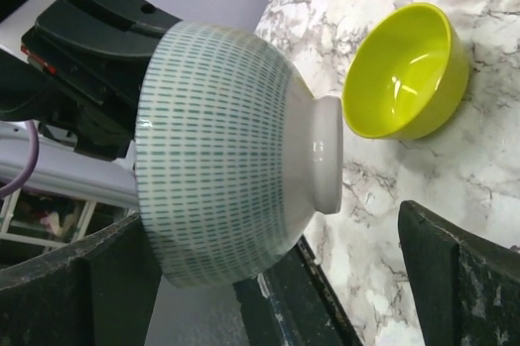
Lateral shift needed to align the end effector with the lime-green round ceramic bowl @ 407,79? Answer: Estimate: 4.1 in to the right.
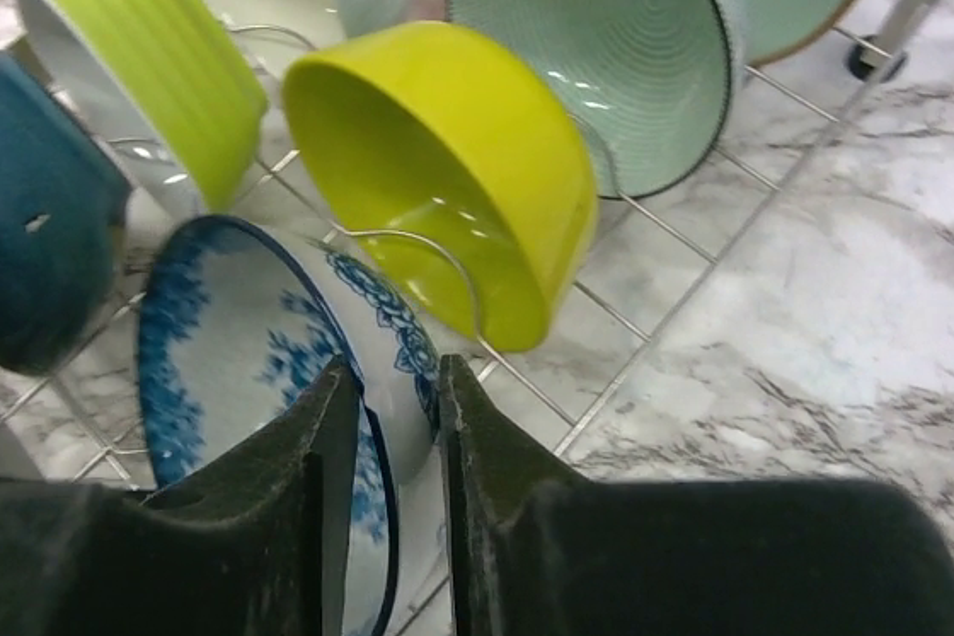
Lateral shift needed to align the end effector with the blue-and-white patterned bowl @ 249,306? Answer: Estimate: 1.8 in to the left.
